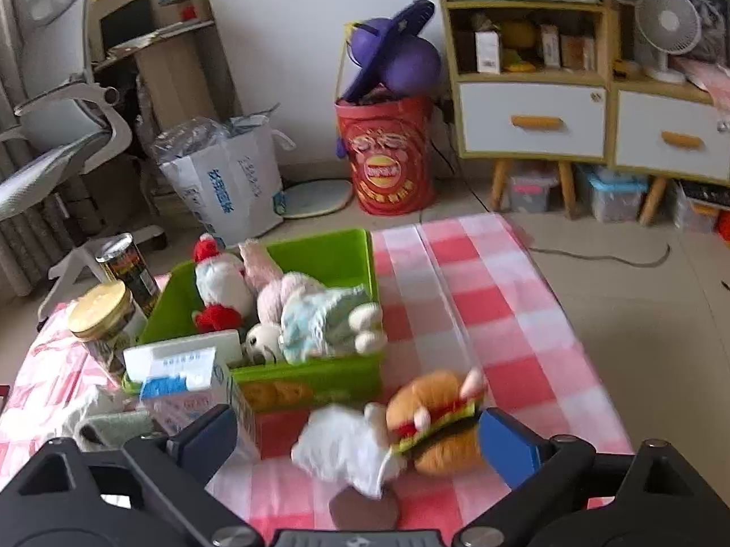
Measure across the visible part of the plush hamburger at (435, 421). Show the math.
Physical size ≈ 7.3 cm
Endpoints: (435, 371), (435, 475)
Size in the image = 475 − 371 = 104 px
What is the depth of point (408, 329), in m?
0.434
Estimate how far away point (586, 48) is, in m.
0.783
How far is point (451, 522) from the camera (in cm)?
27.6
